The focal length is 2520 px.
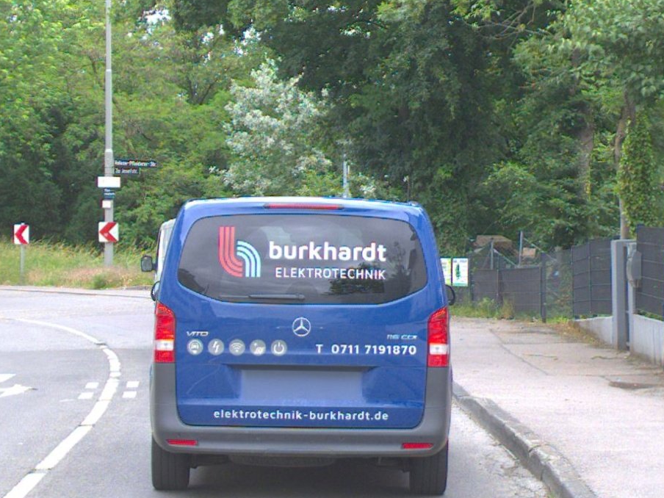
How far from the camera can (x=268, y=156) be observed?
74997 millimetres

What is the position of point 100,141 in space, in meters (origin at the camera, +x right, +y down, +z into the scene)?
(-6.54, -3.03, 71.35)

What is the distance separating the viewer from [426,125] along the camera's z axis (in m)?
47.1

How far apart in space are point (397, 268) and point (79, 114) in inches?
2365

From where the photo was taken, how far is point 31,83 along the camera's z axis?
73490 millimetres

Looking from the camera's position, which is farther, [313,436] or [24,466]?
[24,466]

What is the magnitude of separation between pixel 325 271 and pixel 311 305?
7.90 feet

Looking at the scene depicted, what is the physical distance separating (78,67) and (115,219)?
46.1 feet

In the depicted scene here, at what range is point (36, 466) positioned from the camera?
56.5ft

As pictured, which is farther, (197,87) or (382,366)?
(197,87)

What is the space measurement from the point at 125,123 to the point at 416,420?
57.0 meters

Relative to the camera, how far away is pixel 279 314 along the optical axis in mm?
14588

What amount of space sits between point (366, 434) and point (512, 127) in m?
33.2

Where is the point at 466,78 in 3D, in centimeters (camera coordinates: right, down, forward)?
(232, -291, 4325)

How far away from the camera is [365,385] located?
47.4 feet

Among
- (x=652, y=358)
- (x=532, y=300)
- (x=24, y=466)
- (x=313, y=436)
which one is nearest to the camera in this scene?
(x=313, y=436)

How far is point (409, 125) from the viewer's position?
46709 millimetres

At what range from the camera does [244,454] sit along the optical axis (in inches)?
573

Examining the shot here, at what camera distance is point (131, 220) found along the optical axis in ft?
210

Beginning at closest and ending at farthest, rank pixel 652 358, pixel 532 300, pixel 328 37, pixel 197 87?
pixel 652 358 < pixel 532 300 < pixel 328 37 < pixel 197 87

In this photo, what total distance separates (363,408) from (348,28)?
111 feet

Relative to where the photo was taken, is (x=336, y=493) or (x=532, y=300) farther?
(x=532, y=300)

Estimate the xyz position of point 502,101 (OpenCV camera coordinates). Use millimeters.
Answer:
(3206, -2738, 47190)
